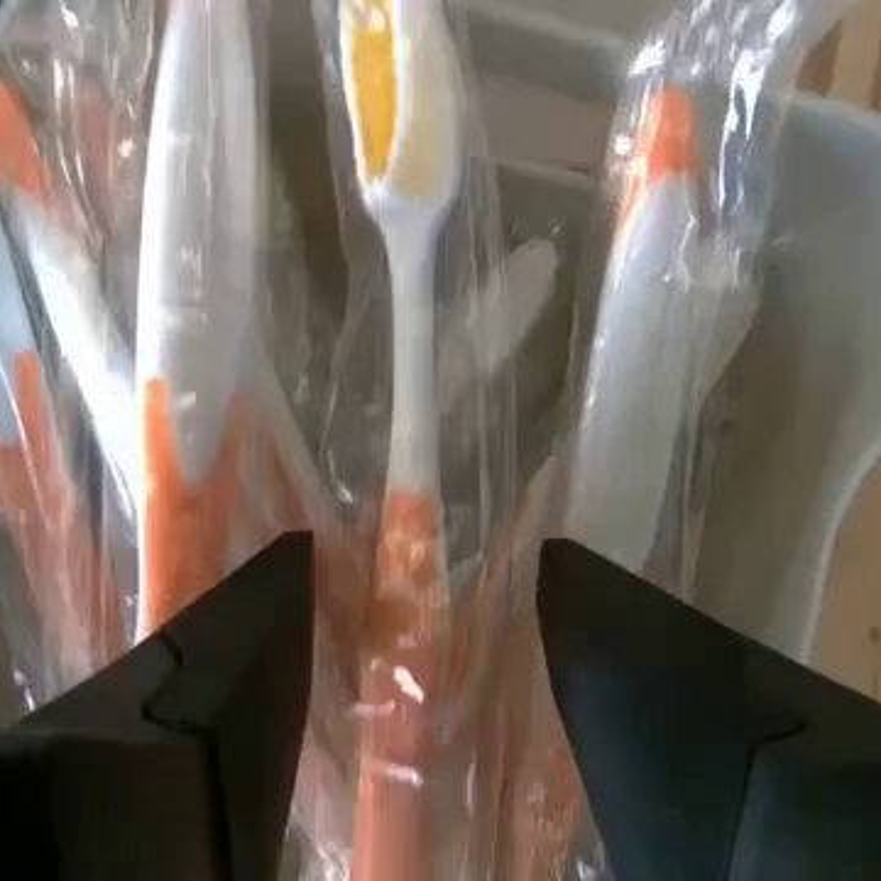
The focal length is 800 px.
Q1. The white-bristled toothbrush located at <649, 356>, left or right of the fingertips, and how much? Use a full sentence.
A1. Relative to the jaws, the side-to-side position of the white-bristled toothbrush located at <649, 356> is 1.1in right.

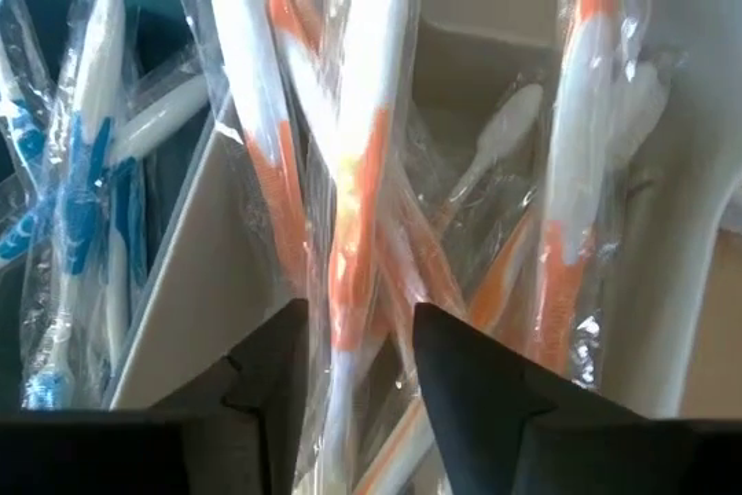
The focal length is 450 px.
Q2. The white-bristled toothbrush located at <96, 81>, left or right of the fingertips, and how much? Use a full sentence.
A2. Relative to the jaws, the side-to-side position of the white-bristled toothbrush located at <96, 81> is 3.7in left.

